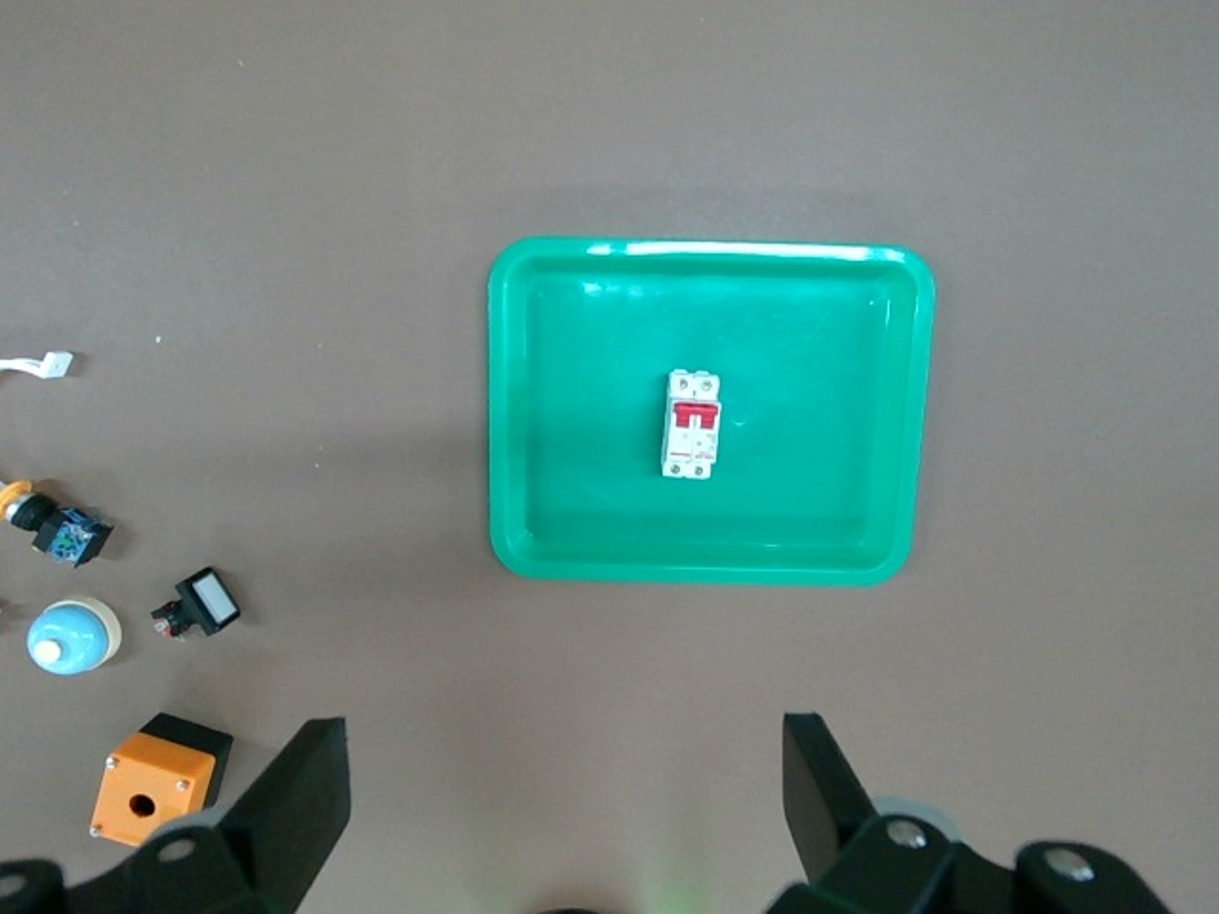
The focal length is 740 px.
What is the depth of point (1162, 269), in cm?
55.4
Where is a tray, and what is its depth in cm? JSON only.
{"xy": [810, 332], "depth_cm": 57.0}
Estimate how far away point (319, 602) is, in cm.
62.2
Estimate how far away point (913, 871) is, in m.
0.096
